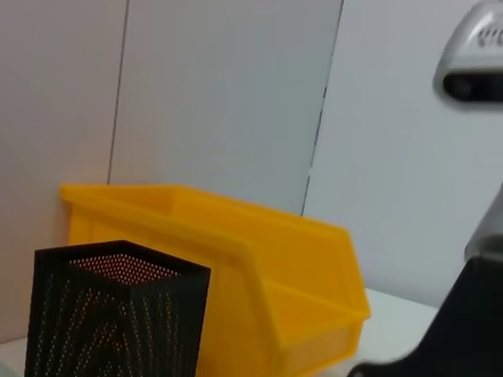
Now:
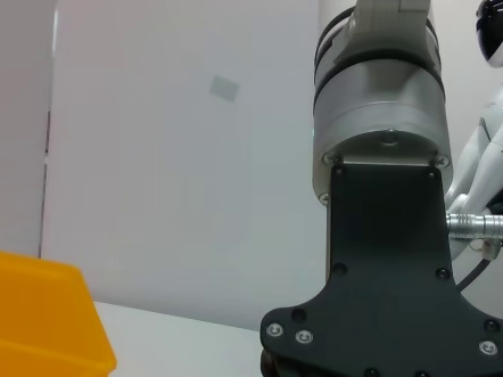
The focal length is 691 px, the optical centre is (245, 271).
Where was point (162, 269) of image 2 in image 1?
[404, 258]
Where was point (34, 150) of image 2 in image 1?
[303, 145]
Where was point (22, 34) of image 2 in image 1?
[305, 45]
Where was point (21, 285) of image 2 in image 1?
[299, 242]
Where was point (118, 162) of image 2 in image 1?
[375, 158]
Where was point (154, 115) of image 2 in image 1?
[412, 116]
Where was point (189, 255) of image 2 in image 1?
[432, 247]
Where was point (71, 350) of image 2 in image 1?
[334, 298]
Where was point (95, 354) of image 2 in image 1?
[353, 304]
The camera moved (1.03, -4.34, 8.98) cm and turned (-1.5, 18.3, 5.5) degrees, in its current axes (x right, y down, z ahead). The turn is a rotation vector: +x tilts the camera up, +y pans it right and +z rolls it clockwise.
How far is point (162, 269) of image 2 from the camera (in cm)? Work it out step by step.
Same point in image 1: (404, 258)
Lens distortion: small
Without the rotation = (404, 258) rotated by (1.5, -18.3, -5.5) degrees = (178, 236)
Parallax in y = 236 − 269 = -33 px
Pixels from centre = 236 − 271 = -35 px
Depth = (focal length × move down − pixels from centre × move ahead) / parallax = (691 × (-4.34) − (-35) × 8.98) / (-33) = (-2998.94 − (-314.3)) / (-33) = -2684.64 / (-33) = 81.4 cm
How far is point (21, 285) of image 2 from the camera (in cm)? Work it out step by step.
Same point in image 1: (299, 242)
Lens distortion: small
Without the rotation = (299, 242) rotated by (1.5, -18.3, -5.5) degrees = (71, 228)
Parallax in y = 228 − 285 = -57 px
Pixels from centre = 228 − 271 = -43 px
Depth = (focal length × move down − pixels from centre × move ahead) / parallax = (691 × (-4.34) − (-43) × 8.98) / (-57) = (-2998.94 − (-386.14)) / (-57) = -2612.8 / (-57) = 45.8 cm
